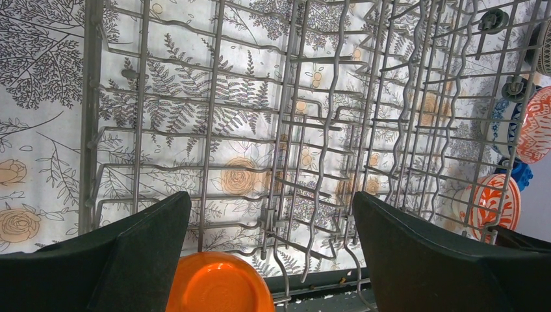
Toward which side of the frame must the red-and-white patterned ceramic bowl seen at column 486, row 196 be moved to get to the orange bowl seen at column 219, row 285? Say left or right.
left

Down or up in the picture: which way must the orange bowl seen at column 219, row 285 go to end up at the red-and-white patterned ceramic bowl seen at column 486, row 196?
up

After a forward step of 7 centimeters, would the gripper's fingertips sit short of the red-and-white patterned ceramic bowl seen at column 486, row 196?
yes

